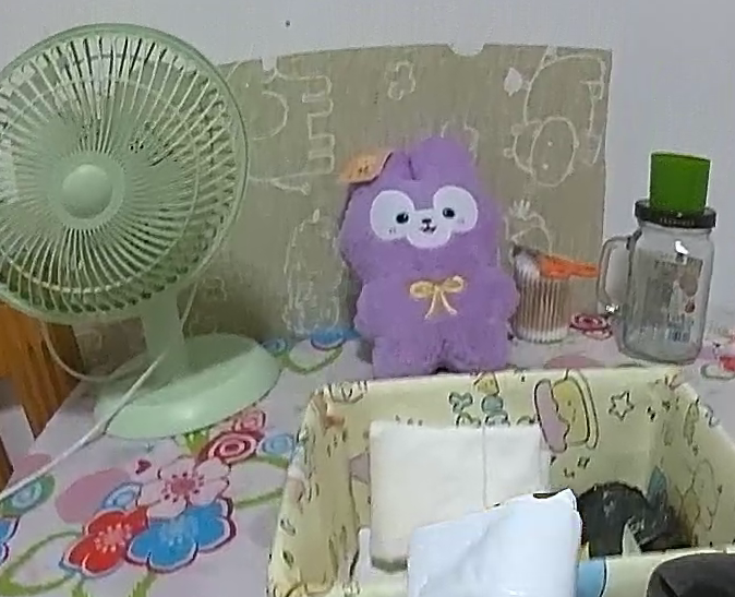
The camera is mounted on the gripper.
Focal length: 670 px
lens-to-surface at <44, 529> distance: 42.5 cm
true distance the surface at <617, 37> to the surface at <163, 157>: 44.5 cm
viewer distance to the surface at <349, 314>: 70.4 cm
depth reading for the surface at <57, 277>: 44.6 cm
